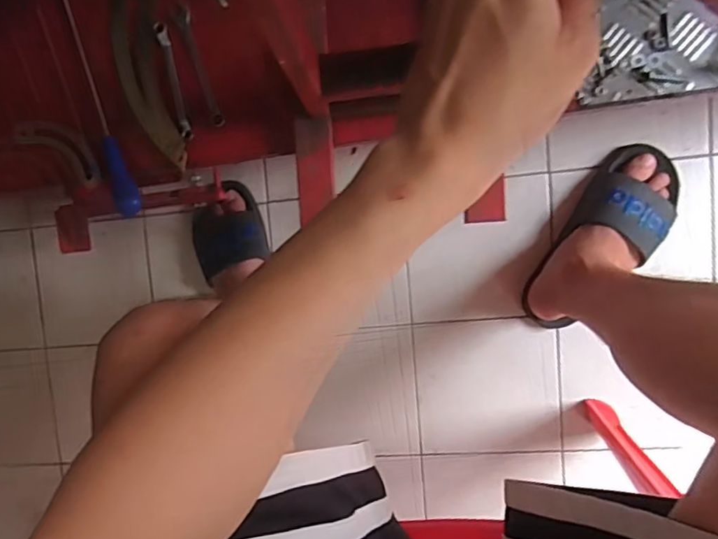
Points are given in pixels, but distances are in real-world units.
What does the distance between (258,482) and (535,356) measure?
61.5cm

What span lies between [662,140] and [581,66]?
59.9 cm

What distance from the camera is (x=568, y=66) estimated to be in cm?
24.9

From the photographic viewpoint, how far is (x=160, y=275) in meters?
0.800

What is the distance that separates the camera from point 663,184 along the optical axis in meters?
0.739

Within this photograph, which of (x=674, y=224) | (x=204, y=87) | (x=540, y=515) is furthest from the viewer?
(x=674, y=224)

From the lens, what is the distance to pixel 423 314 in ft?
2.628

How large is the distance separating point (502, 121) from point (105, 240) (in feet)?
2.288

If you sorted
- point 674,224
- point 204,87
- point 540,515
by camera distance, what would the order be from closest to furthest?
point 540,515, point 204,87, point 674,224

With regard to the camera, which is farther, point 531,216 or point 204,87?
point 531,216

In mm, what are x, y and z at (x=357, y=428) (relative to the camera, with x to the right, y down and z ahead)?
(-5, 234, 783)

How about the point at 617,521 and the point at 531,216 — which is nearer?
the point at 617,521

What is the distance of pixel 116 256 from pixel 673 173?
0.772 meters

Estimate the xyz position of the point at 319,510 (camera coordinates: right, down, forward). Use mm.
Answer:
(-25, 150, 326)

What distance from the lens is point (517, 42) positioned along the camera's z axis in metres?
0.239

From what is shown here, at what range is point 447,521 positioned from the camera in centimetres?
45.0

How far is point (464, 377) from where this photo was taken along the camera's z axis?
2.660 ft

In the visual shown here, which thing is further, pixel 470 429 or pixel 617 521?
pixel 470 429

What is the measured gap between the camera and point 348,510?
0.363 metres

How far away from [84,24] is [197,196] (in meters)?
0.230

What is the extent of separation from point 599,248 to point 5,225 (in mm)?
846

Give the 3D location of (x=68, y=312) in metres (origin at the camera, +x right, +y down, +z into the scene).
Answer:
(-0.466, 0.069, 0.800)

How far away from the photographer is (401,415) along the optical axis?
0.804 metres
